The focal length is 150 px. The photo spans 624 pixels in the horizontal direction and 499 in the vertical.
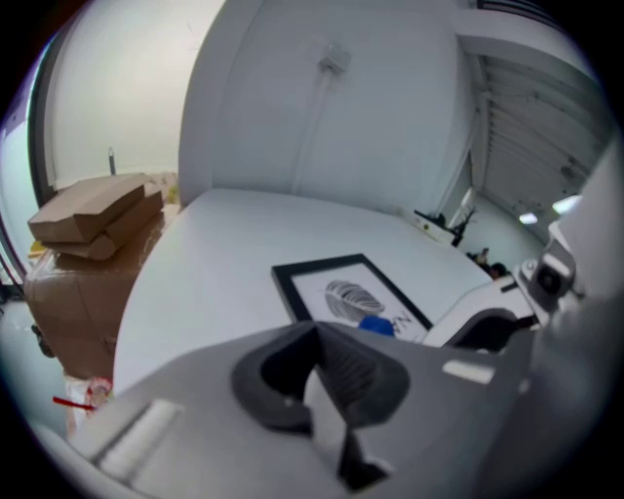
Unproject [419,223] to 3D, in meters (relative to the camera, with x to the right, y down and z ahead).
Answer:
(0.552, -0.133, 0.665)

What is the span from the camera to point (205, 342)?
0.085 metres

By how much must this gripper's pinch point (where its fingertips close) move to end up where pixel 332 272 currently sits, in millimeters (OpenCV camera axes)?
(17, -24, 76)

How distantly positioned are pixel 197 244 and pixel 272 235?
0.111 m

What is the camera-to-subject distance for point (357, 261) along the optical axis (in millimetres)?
217

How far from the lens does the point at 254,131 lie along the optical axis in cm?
32.7

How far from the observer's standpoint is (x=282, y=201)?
1.277 ft

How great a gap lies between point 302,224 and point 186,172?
0.344 meters

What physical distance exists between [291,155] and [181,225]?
0.377 meters

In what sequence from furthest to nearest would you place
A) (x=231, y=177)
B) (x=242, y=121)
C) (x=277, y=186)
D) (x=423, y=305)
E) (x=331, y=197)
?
(x=331, y=197)
(x=277, y=186)
(x=231, y=177)
(x=242, y=121)
(x=423, y=305)

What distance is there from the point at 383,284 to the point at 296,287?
122mm

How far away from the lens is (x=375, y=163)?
0.570m

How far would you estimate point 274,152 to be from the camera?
39.1cm

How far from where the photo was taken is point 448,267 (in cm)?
34.7

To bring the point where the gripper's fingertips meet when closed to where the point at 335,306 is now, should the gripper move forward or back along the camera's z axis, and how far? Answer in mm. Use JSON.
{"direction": "forward", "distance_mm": 33}

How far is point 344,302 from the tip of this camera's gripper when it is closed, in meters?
0.047

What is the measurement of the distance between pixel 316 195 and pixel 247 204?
0.303m

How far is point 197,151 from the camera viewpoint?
0.904 ft

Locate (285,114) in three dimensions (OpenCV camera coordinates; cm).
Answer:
(-8.2, -39.0, 33.3)

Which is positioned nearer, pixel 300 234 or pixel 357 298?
pixel 357 298

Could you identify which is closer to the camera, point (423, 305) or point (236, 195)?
point (423, 305)

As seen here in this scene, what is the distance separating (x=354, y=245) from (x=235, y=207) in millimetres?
259

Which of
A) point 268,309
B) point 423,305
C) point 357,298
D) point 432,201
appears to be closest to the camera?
point 268,309

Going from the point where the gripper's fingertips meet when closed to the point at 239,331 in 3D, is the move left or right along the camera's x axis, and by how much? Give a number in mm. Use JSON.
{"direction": "left", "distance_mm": 67}

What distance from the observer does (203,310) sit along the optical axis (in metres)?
0.105

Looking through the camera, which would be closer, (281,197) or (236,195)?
(236,195)

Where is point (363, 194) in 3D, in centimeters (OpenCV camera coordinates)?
(23.0, -25.5, 64.1)
